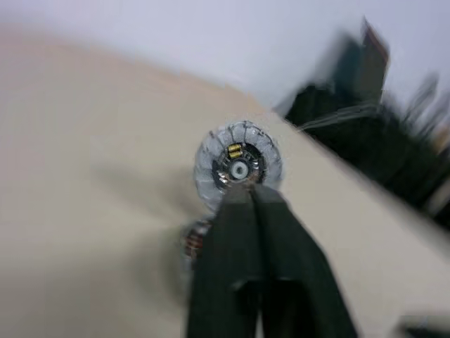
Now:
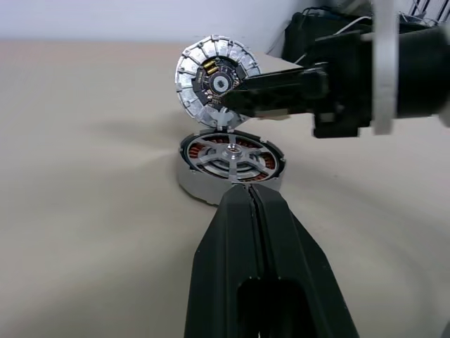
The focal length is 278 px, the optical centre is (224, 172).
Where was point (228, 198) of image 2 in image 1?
on the gripper
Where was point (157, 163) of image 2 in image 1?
[153, 240]
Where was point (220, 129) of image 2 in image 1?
hidden
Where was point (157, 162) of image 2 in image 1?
[153, 239]
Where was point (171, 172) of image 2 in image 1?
[166, 259]
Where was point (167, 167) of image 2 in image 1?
[163, 250]
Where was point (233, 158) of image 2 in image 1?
hidden
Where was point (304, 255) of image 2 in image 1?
on the gripper
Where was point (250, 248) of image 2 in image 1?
on the gripper
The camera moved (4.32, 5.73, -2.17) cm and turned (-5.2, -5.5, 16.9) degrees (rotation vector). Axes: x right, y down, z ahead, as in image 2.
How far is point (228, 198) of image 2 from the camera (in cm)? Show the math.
In image 1: it moves with the camera, so can't triangulate
Estimated depth ≈ 8.1 cm
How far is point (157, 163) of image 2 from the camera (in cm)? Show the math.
In image 1: (153, 240)
Lens distortion: small
With the camera's turn undone = (153, 240) rotated by (5.2, 5.5, -16.9) degrees = (200, 226)
Parallax in y = 226 - 163 = 63 px
Pixels from centre = 226 - 172 = 54 px
Depth = (focal length × move down - pixels from centre × move ahead) / parallax = (278 × 5.73 - 54 × (-2.17)) / 63 = (1592.94 - (-117.18)) / 63 = 1710.12 / 63 = 27.1 cm
